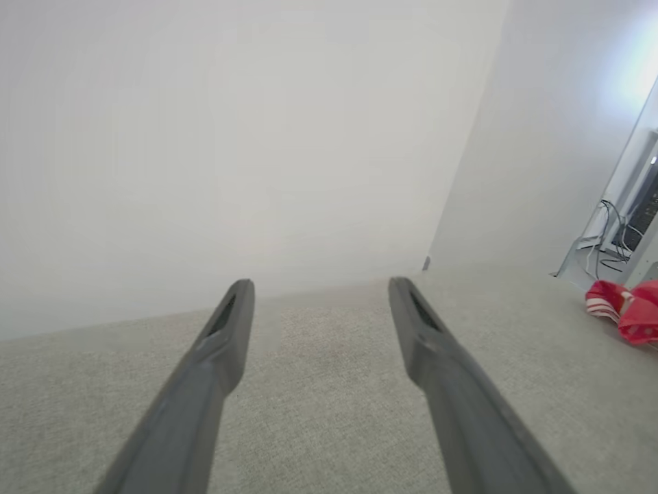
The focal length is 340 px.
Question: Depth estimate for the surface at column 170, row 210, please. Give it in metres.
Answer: roughly 0.400 metres

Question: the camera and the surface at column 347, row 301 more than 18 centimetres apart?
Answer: yes

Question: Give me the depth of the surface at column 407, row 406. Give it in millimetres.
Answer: roughly 241 millimetres

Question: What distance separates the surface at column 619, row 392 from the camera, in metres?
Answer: roughly 0.295 metres

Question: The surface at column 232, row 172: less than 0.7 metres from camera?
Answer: yes

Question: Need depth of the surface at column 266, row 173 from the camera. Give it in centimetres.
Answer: roughly 44.3 centimetres

